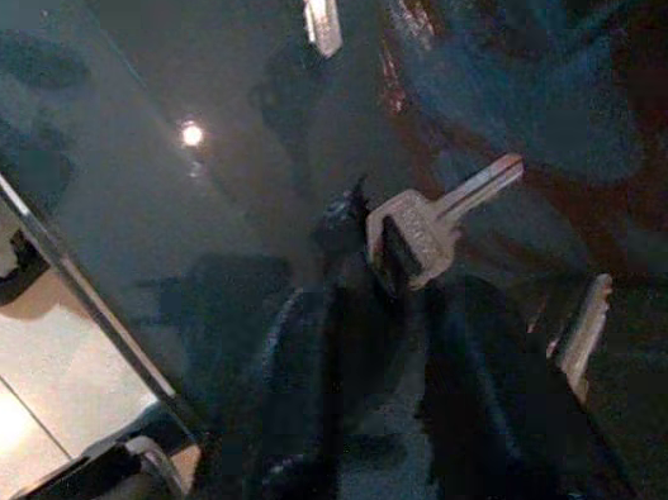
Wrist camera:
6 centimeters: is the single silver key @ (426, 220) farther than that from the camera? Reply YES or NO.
YES
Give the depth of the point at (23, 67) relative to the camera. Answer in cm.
The camera is 12.7 centimeters from the point at (23, 67).
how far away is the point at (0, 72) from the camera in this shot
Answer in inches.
Depth: 4.9 inches.
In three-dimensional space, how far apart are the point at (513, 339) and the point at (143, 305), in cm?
Best guess: 8.5 centimeters.
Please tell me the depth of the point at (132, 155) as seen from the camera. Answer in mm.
The camera is 129 millimeters from the point at (132, 155).
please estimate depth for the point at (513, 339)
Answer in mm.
75 millimeters, roughly.
